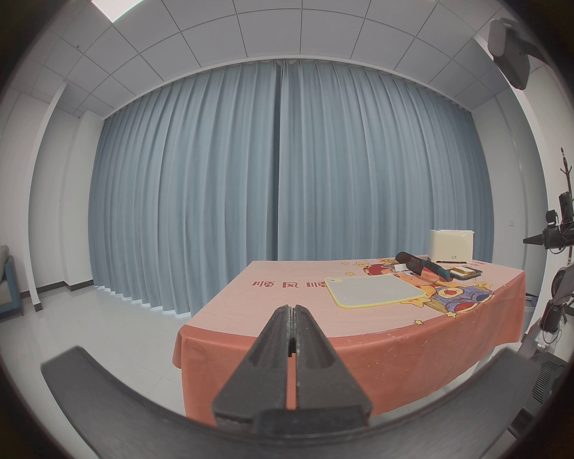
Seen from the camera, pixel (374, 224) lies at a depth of 124 cm.
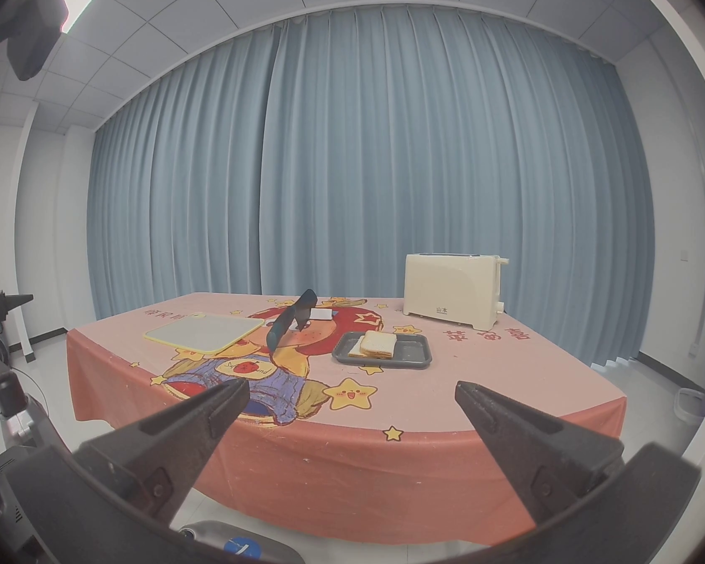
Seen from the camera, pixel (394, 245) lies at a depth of 119 cm.
